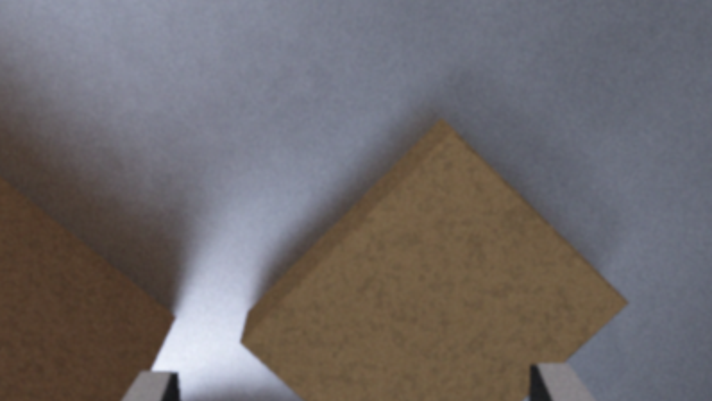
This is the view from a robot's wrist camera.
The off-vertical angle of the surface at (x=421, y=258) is 90°.
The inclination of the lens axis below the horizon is 76°.
